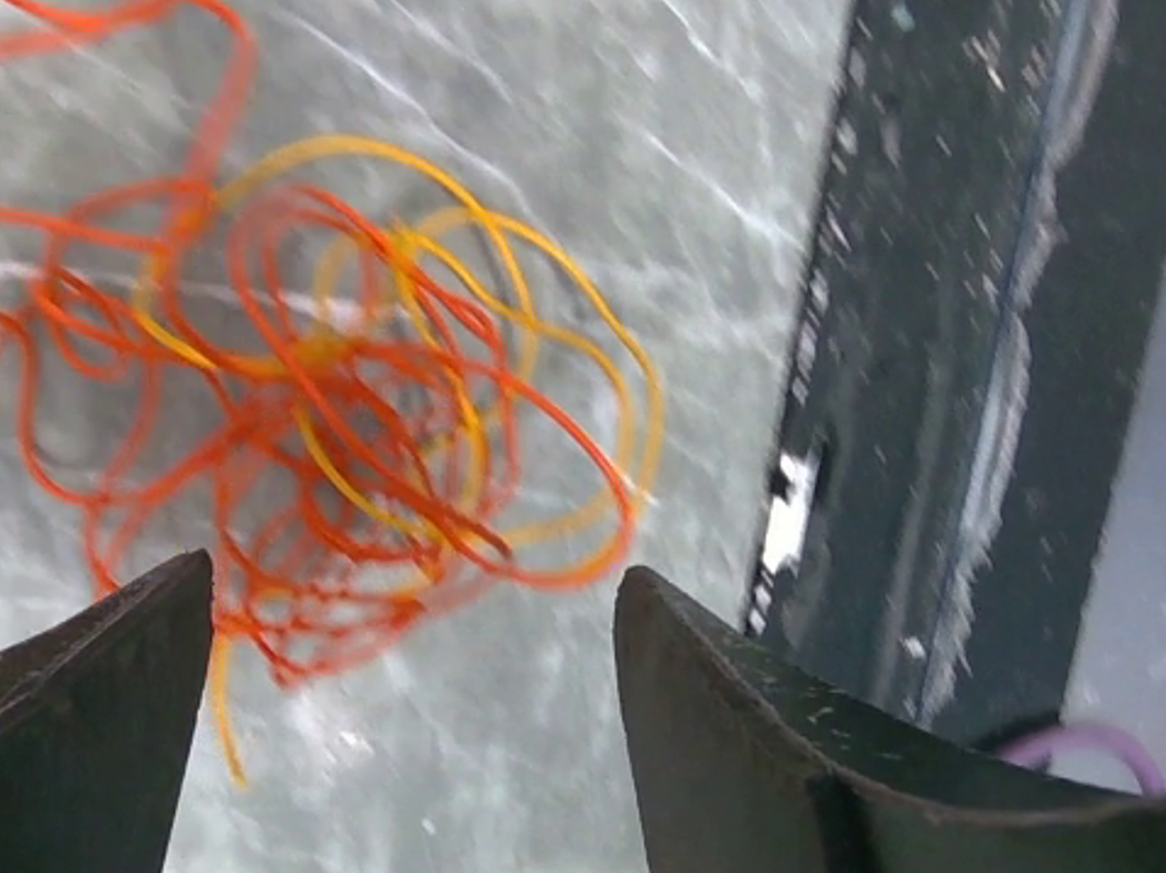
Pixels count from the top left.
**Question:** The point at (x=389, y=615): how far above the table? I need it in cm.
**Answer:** 0.0

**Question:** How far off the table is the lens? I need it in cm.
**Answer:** 20.5

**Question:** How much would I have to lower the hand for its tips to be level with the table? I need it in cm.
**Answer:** 6.7

